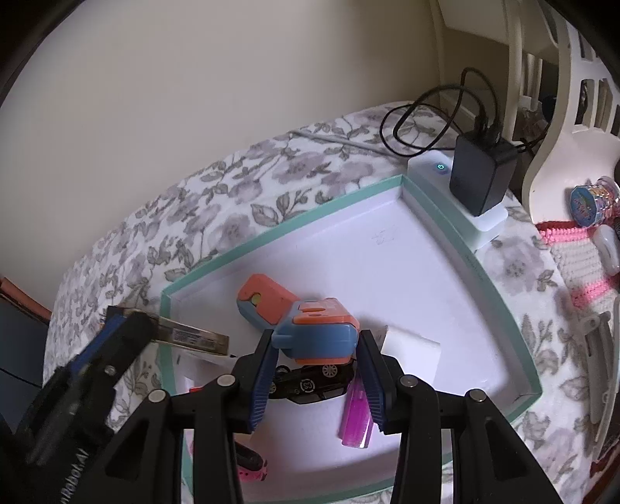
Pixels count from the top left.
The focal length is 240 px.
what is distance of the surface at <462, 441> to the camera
approx. 0.052 metres
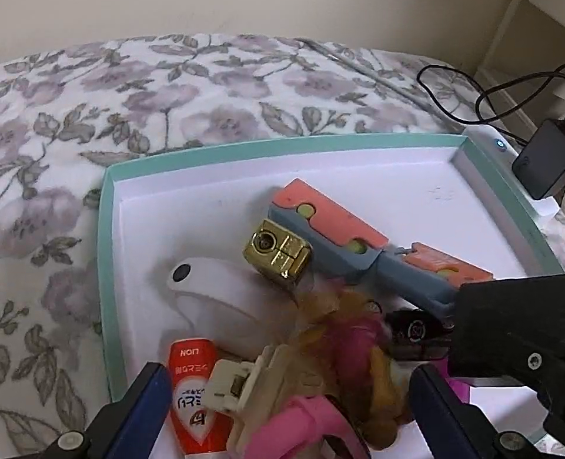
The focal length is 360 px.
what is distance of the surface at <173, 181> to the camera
approx. 0.225 metres
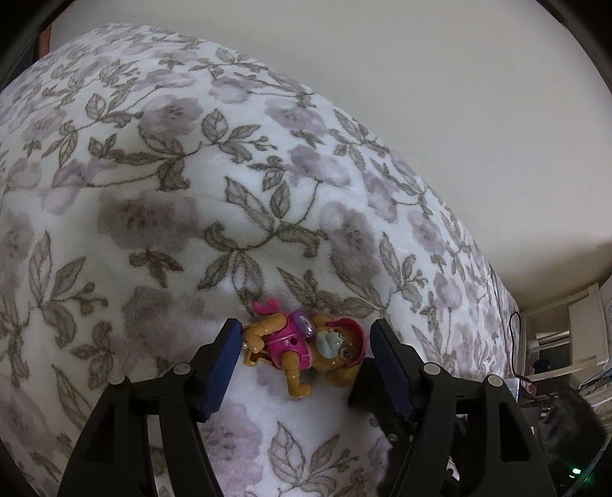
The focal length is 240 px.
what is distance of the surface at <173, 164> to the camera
approx. 0.147 metres
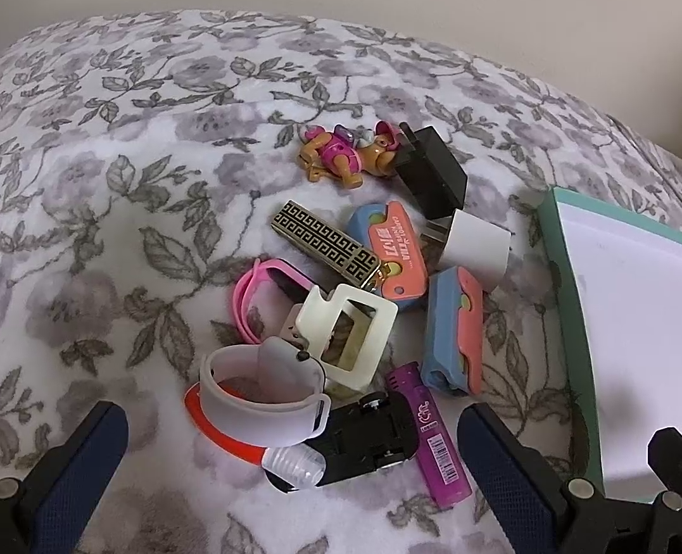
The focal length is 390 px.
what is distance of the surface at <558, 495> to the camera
approx. 0.065 metres
